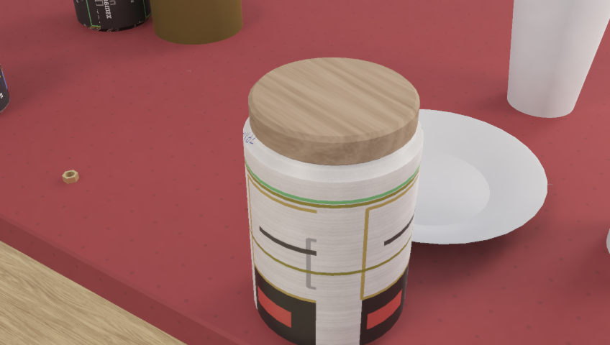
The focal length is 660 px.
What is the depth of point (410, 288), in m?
0.39
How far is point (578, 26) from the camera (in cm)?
49.5
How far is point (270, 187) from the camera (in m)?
0.30
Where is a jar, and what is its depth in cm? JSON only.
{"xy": [331, 198], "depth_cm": 28.8}
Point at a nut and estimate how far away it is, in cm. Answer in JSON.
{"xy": [70, 177], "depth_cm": 47.6}
